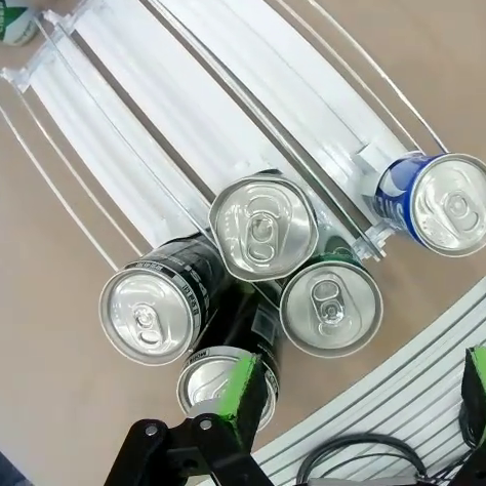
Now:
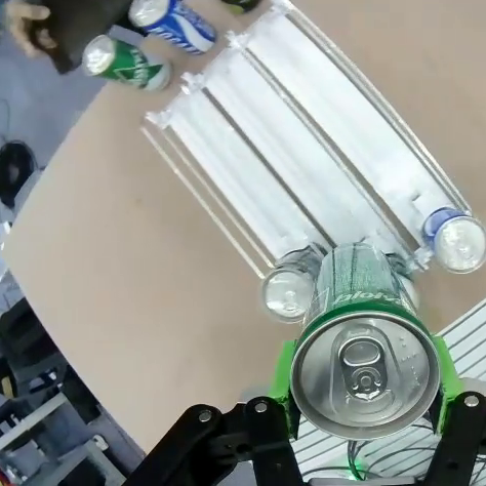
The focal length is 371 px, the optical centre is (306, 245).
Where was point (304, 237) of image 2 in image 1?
[199, 221]
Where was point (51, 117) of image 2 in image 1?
out of view
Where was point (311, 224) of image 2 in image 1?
[209, 201]
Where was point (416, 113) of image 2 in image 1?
[356, 37]
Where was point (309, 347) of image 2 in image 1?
moved
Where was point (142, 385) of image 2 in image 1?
[34, 429]
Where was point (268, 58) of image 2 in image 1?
out of view
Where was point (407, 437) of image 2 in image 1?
[369, 466]
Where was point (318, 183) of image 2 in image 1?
[217, 140]
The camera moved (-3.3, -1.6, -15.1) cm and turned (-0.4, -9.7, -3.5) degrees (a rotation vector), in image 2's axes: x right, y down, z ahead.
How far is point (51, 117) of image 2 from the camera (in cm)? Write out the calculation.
In image 1: out of view, so can't triangulate
Depth ≈ 149.3 cm
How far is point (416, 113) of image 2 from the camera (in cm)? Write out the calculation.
In image 1: (356, 37)
Lens distortion: too large to triangulate
Depth ≈ 42.4 cm
